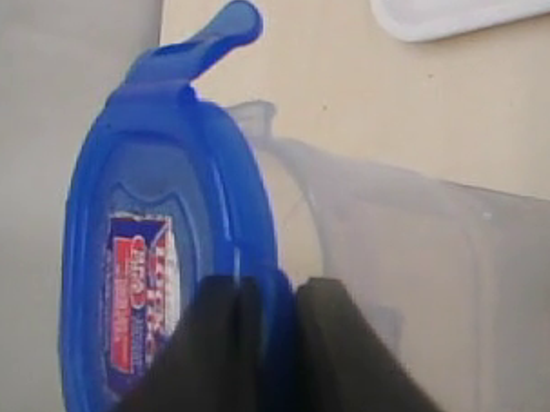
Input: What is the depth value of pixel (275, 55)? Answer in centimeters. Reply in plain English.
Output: Pixel (275, 55) sits 45.9 centimeters from the camera.
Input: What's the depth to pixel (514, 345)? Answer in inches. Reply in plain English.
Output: The camera is separated from pixel (514, 345) by 7.1 inches.
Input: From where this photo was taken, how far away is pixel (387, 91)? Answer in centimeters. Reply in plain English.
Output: In camera coordinates, pixel (387, 91) has a depth of 38.6 centimeters.
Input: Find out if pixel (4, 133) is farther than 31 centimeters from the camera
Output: yes
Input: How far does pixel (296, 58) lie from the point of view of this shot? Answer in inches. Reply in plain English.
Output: Along the camera's viewing axis, pixel (296, 58) is 17.5 inches out.
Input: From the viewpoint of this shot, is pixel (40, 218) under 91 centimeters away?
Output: yes
